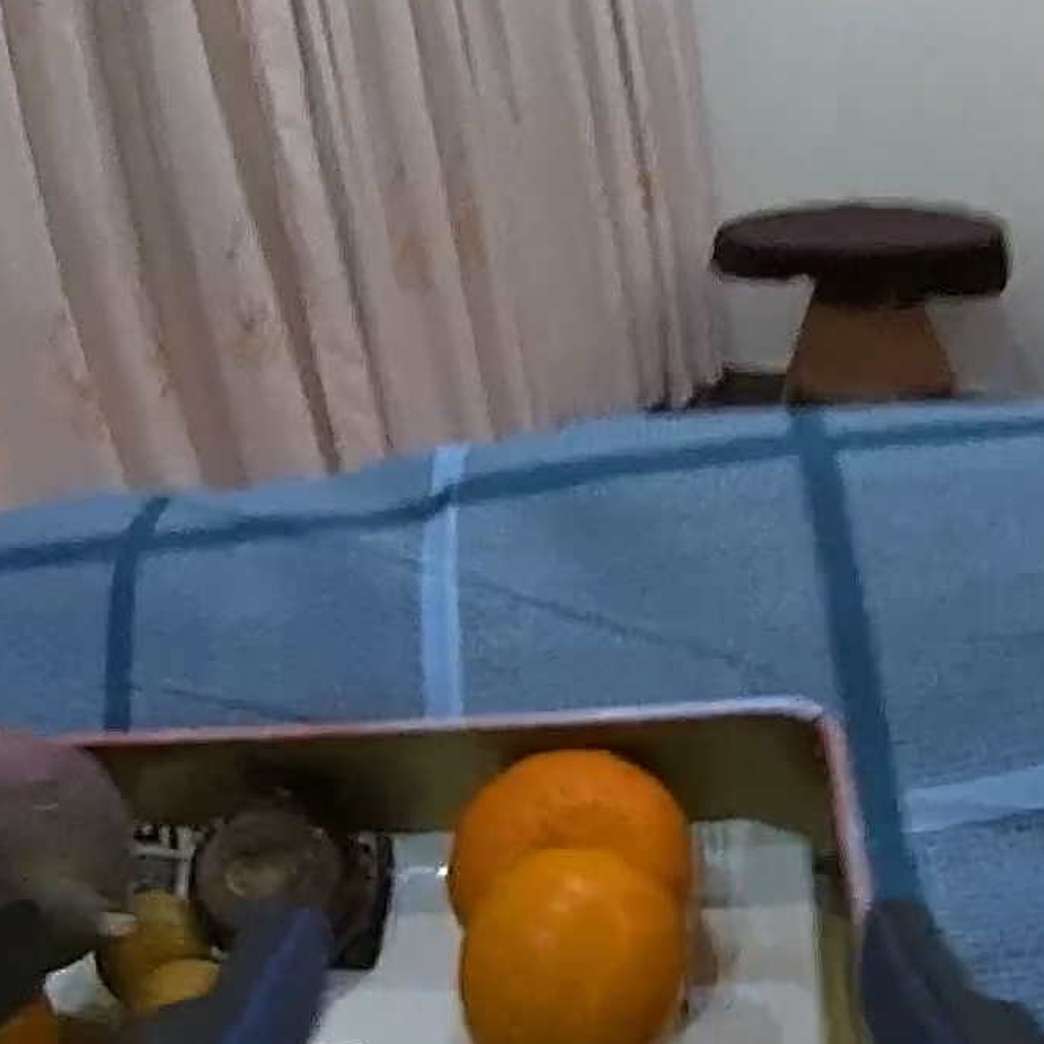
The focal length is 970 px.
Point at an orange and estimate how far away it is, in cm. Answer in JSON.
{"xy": [572, 978], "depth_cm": 13.3}
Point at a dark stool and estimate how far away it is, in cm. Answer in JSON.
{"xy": [876, 262], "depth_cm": 164.4}
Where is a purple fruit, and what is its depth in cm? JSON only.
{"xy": [3, 815], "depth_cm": 15.7}
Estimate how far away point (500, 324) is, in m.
1.774
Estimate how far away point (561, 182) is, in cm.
182.6
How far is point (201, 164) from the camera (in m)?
1.114
